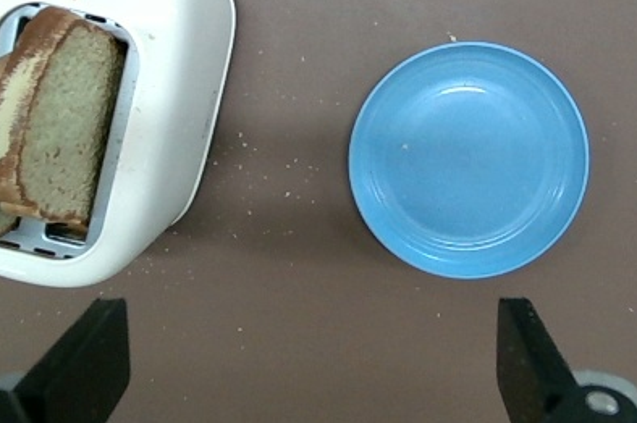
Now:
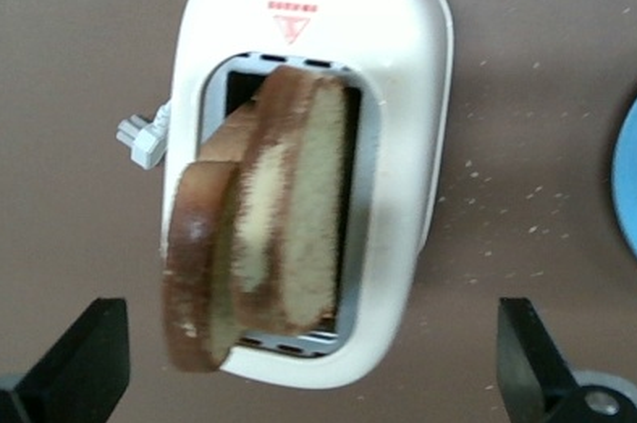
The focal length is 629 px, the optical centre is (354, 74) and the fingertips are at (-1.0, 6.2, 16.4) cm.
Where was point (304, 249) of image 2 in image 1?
[52, 148]
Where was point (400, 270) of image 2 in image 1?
[143, 189]
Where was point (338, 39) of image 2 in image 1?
[114, 0]
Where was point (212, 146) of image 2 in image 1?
out of view
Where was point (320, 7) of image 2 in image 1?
out of view
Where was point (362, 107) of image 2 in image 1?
[127, 57]
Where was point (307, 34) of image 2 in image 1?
out of view
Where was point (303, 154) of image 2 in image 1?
[56, 71]
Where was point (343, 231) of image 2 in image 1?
[101, 157]
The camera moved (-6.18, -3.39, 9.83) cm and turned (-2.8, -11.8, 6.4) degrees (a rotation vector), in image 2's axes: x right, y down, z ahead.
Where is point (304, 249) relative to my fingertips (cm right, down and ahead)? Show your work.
In image 1: (52, 148)
Lens distortion: small
With the camera's turn undone = (52, 148) rotated by (2.8, 11.8, -6.4) degrees = (207, 137)
Disparity in y = 137 - 249 = -112 px
Pixels from centre = 137 - 74 = 63 px
Depth = (focal length × move down - pixels from centre × move ahead) / disparity = (629 × (-3.39) - 63 × 9.83) / (-112) = (-2132.31 - 619.29) / (-112) = -2751.6 / (-112) = 24.6 cm
Right of the camera = (x - centre x) × depth / focal length = (304 - 354) × 24.6 / 629 = -2.0 cm
Down from the camera = (y - centre y) × depth / focal length = (249 - 74) × 24.6 / 629 = 6.8 cm
From the fingertips = (right, down, depth) - fingertips = (-2.0, 6.8, 24.6) - (-1.0, 6.2, 16.4) = (-1.0, 0.6, 8.2) cm
Between the fingers? no
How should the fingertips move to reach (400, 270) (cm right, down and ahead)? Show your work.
In image 1: (143, 189)
Lens distortion: small
With the camera's turn undone = (143, 189) rotated by (2.8, 11.8, -6.4) degrees = (292, 168)
Disparity in x = 292 - 400 = -108 px
Pixels from centre = 292 - 354 = -62 px
Depth = (focal length × move right - pixels from centre × move ahead) / disparity = (629 × (-6.18) - (-62) × 9.83) / (-108) = (-3887.22 - (-609.46)) / (-108) = -3277.76 / (-108) = 30.3 cm
Right of the camera = (x - centre x) × depth / focal length = (400 - 354) × 30.3 / 629 = 2.2 cm
Down from the camera = (y - centre y) × depth / focal length = (270 - 74) × 30.3 / 629 = 9.4 cm
From the fingertips = (right, down, depth) - fingertips = (2.2, 9.4, 30.3) - (-1.0, 6.2, 16.4) = (3.2, 3.2, 13.9) cm
Between the fingers? no
